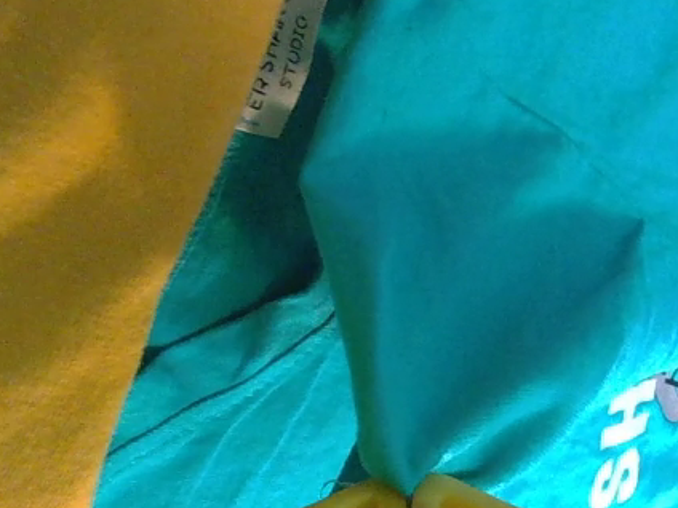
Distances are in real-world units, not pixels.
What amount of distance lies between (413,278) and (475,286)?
0.022m

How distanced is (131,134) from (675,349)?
240 mm

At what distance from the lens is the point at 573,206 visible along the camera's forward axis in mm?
199

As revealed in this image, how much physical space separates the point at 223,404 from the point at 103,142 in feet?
0.299

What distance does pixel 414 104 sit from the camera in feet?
0.510

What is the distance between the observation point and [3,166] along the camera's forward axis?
0.071 metres

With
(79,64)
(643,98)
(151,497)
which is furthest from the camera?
(643,98)

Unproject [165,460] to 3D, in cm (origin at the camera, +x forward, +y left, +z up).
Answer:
(14.9, 4.1, -4.9)

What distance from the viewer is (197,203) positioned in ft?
0.286

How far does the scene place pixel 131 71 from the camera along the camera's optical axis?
7.4 centimetres

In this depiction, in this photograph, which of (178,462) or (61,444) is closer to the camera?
(61,444)

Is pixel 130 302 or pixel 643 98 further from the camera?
pixel 643 98

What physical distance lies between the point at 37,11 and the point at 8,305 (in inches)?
1.34

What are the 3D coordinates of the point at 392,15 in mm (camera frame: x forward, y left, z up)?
(147, -13, 56)

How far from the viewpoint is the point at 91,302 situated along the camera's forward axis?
84mm

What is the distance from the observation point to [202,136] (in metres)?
0.083

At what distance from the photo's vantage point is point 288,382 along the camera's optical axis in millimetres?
161

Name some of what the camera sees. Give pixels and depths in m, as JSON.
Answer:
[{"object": "neck label", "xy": [280, 58], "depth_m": 0.140}]
